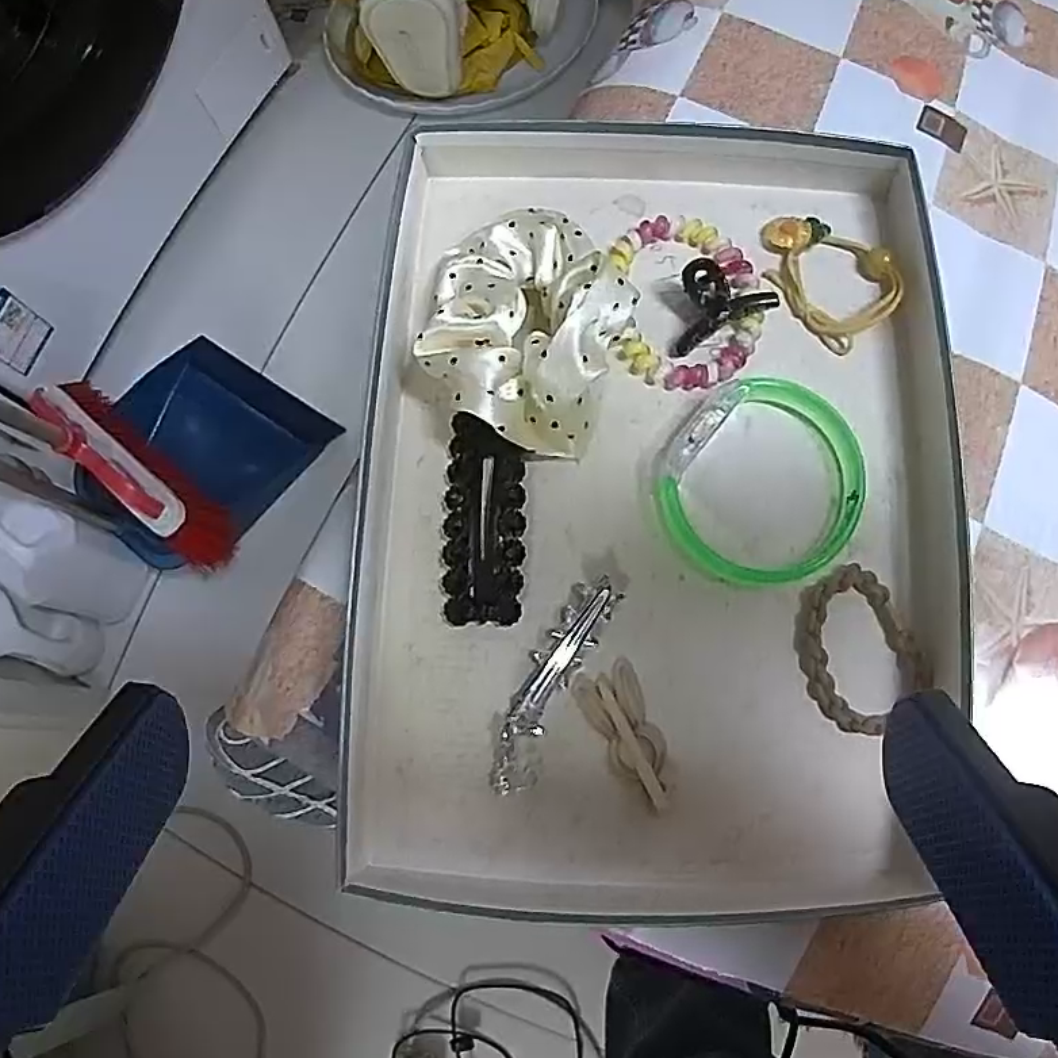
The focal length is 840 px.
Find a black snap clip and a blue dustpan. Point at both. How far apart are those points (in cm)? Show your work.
Black snap clip: pixel (480, 521), depth ≈ 29.5 cm
Blue dustpan: pixel (210, 434), depth ≈ 92.8 cm
Offset across the image ≈ 36.1 cm
Depth offset = 92.8 − 29.5 = 63.3 cm
Straight-line distance = √(offset across the image² + depth offset²) = √(36.1² + 63.3²) = 72.9 cm
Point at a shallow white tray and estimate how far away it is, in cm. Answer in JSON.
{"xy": [659, 854], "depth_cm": 26.7}
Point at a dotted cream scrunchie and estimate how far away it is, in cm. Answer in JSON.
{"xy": [524, 313], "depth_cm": 29.5}
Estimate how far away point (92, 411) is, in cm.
81.6
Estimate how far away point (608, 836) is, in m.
0.269
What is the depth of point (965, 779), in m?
0.084
